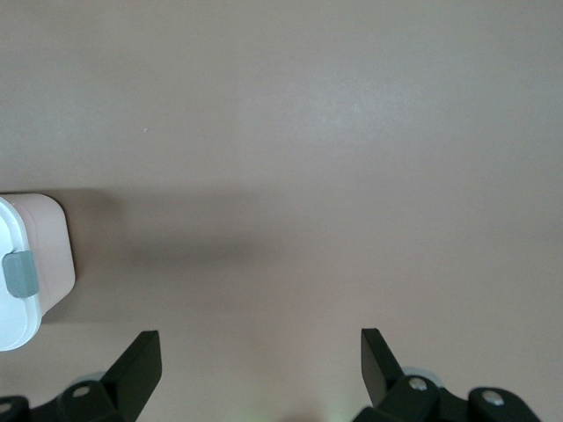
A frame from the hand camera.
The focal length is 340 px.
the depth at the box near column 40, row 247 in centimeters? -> Around 51.3 cm.
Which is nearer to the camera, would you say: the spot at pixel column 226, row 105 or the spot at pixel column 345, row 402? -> The spot at pixel column 226, row 105.
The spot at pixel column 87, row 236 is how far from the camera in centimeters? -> Around 61.9 cm.
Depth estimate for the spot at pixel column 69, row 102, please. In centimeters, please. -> Around 57.2 cm.
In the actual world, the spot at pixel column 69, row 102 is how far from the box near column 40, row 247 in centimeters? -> Around 24.8 cm.
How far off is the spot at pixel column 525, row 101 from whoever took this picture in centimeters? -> Around 55.7 cm.
